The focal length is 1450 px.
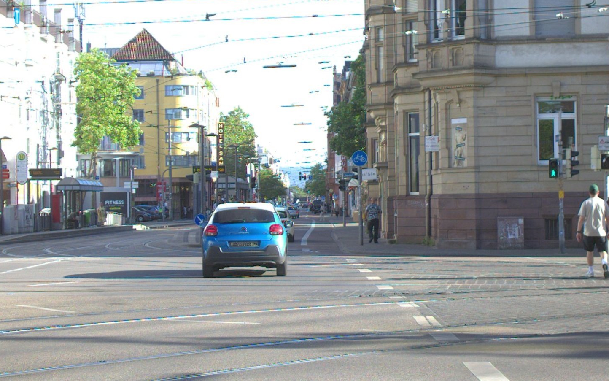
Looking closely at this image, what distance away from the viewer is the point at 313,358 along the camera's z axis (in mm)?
14006

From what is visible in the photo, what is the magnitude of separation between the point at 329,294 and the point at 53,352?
9.91m

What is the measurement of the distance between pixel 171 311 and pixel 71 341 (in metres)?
4.54

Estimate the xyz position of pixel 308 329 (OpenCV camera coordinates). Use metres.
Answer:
(0.05, 1.64, 17.20)

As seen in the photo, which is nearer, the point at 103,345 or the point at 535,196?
the point at 103,345

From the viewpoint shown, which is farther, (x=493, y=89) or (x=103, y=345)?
(x=493, y=89)

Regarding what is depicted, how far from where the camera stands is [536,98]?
145 feet

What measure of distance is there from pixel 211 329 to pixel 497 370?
5161mm

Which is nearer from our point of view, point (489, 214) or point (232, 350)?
point (232, 350)

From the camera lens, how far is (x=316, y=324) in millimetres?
17841

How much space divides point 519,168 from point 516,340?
29.0 meters

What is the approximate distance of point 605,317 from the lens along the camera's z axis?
735 inches

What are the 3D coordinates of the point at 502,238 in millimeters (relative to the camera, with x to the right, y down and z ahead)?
(6056, 1450, 44314)

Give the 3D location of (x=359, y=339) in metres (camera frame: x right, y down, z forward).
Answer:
(0.61, 1.64, 16.10)

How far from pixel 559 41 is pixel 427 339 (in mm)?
29535

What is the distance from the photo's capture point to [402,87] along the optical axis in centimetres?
5926

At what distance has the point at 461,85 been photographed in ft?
146

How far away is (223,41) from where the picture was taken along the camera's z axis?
3350 cm

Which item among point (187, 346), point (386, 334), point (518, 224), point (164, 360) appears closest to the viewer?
point (164, 360)

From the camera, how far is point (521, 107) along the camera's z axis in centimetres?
4437

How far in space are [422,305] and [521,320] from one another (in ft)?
11.4

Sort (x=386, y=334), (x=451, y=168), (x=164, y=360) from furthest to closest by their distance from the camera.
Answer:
(x=451, y=168) > (x=386, y=334) > (x=164, y=360)

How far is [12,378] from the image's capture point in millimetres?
12571
